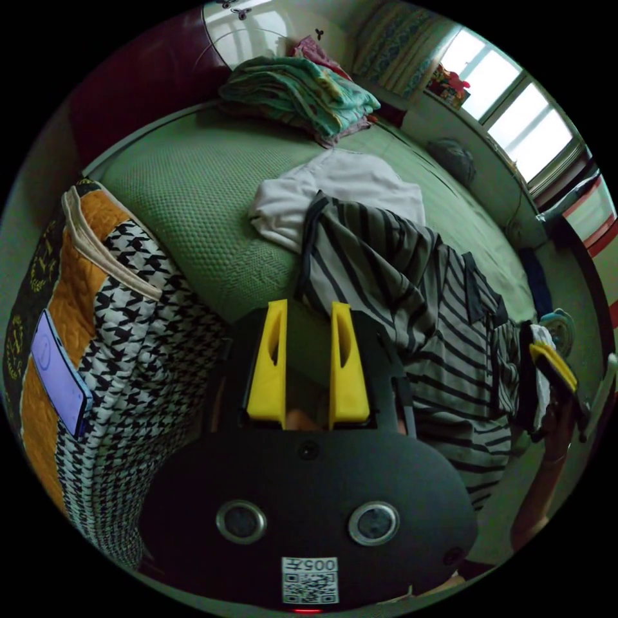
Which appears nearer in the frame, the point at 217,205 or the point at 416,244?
the point at 217,205

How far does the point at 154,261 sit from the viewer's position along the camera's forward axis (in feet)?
0.670

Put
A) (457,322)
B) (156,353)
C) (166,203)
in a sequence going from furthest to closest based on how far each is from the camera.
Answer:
(457,322) > (156,353) > (166,203)

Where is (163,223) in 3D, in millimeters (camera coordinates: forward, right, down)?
(204, -233, -143)

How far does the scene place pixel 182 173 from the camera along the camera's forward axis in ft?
0.744

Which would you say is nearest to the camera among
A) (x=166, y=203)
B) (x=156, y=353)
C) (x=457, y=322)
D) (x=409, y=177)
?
(x=166, y=203)

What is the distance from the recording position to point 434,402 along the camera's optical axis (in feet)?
0.955

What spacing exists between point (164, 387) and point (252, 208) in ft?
1.205

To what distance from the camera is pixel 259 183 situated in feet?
0.881

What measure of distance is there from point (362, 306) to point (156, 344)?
346mm

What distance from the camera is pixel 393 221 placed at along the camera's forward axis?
0.872 feet

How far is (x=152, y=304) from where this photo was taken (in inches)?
7.99

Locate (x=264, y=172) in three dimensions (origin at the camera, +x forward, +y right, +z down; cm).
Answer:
(28.3, -9.3, -27.6)

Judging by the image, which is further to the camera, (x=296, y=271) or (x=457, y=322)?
(x=457, y=322)

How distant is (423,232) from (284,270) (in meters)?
0.273

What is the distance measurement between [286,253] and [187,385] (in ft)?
1.358

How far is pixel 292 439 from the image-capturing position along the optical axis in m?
0.050

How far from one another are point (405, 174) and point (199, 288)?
0.764 m

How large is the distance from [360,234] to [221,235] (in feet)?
0.700

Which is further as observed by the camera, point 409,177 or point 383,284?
point 409,177

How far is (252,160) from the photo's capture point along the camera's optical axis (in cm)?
28.8

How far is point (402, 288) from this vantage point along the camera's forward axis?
26.7 centimetres

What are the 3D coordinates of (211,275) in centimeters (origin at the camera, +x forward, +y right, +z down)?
(22.8, -14.0, -5.5)
